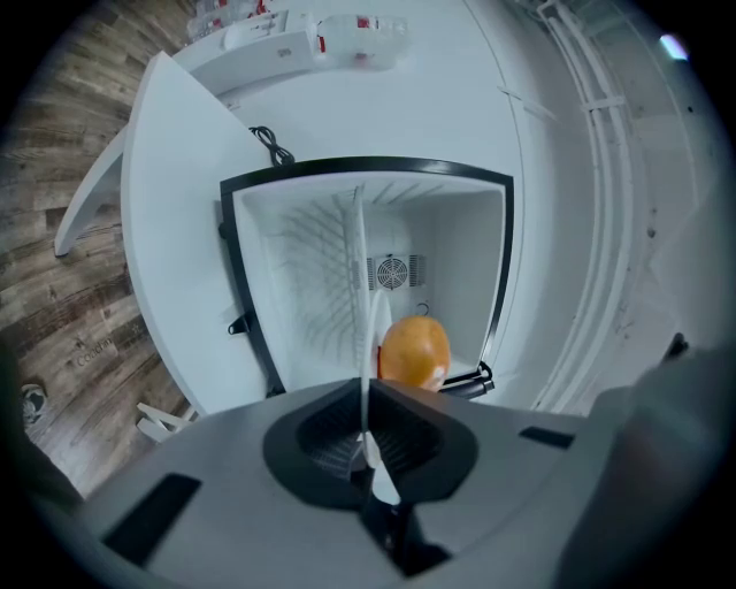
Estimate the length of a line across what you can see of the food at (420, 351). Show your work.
Actual size ≈ 6.2 cm
Opposite edges: (382, 343), (450, 358)
Apparent size = √((450 - 382)² + (358 - 343)²) = 70 px
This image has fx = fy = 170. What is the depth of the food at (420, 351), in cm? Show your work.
Depth = focal length · actual size / apparent size = 170 · 6.2 / 70 = 15.1 cm
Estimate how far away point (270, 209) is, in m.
0.244
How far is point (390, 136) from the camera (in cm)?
49.1
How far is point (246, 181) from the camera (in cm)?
17.6
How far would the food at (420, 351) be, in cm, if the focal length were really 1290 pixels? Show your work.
Depth = focal length · actual size / apparent size = 1290 · 6.2 / 70 = 114.3 cm
